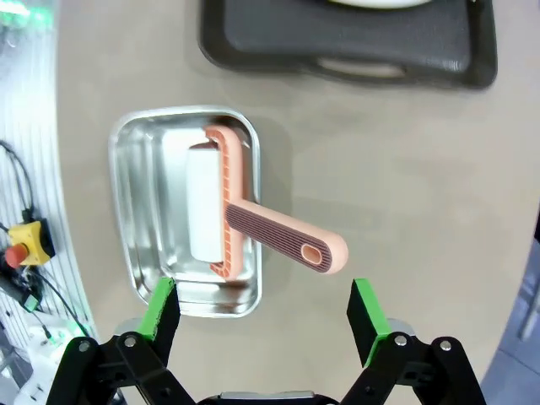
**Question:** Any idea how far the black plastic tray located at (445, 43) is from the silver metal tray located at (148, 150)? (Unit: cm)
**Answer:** 32.2 cm

